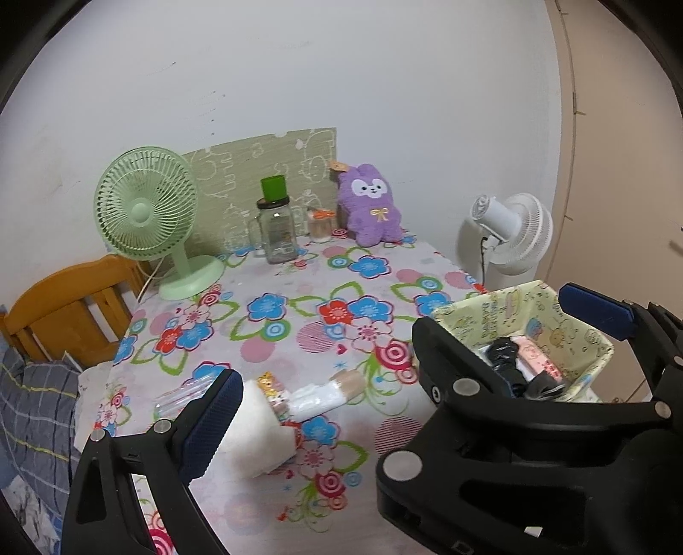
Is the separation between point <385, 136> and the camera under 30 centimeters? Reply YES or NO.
NO
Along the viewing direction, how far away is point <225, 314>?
42.8 centimeters
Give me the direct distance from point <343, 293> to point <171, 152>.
39.2 centimeters
